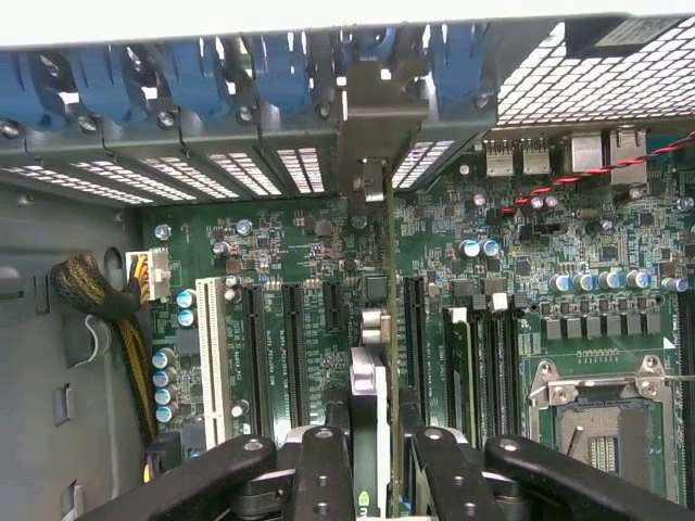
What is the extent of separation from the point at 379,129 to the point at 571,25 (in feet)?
0.156

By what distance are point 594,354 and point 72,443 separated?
0.243 meters

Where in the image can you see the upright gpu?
[371,357]

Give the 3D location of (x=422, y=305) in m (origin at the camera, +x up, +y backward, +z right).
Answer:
(-0.020, -0.215, 0.038)

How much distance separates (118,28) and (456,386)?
0.202m

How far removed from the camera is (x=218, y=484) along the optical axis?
87mm

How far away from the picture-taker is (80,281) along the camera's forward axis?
0.490ft

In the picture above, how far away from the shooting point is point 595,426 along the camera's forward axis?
21.9cm

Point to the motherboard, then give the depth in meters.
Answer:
(522, 270), 0.219 meters

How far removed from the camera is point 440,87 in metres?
0.101

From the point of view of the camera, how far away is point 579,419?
0.219 m

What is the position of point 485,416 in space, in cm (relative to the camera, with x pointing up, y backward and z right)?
(-7.7, -21.9, 7.2)

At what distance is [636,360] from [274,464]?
20.8 cm

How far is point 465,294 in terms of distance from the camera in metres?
0.216

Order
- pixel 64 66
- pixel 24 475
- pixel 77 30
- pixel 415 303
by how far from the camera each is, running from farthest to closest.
pixel 415 303, pixel 24 475, pixel 64 66, pixel 77 30

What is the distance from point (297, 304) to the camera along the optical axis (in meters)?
0.214

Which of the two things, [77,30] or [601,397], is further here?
[601,397]

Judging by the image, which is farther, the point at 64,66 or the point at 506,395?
the point at 506,395

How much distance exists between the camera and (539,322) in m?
0.220
